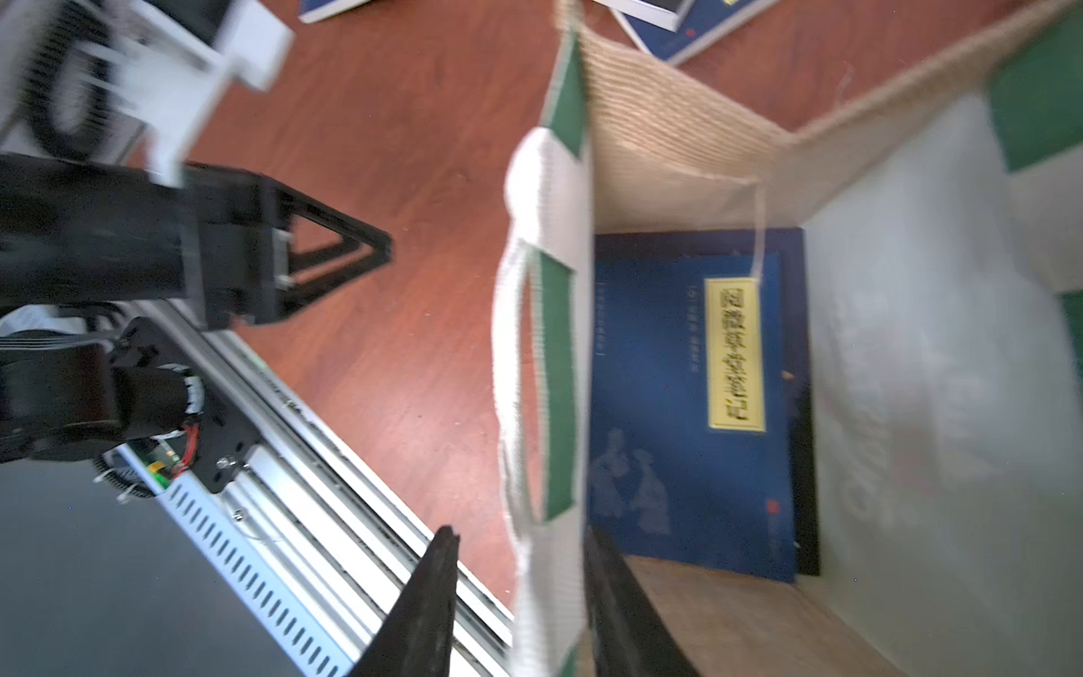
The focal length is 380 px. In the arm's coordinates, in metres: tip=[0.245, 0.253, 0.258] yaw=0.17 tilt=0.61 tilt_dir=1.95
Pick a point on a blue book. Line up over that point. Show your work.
Blue book: pixel (690, 497)
Going straight down, the gripper lands at: (531, 552)
Offset right in the image ≈ 0.078 m
Offset up in the image ≈ -0.024 m, after correcting for the viewing angle (in raw pixels, the point is above the landing spot)
Image right, in the arm's axes = (cos(yaw), sin(yaw)) = (cos(0.17), sin(0.17)) = (0.986, 0.169)
Image up, in the arm's axes = (-sin(yaw), cos(yaw)) = (-0.169, 0.986)
Move = offset right · image right + offset up · image up = 0.078 · (0.986, 0.169) + (-0.024) · (-0.169, 0.986) = (0.081, -0.010) m
New position = tip + move = (0.245, 0.253) + (0.081, -0.010) = (0.326, 0.243) m
Length of the move = √(0.081² + (-0.010)²) = 0.082 m
Lined up to begin with (within 0.02 m)? 0.082 ≥ 0.02, so no
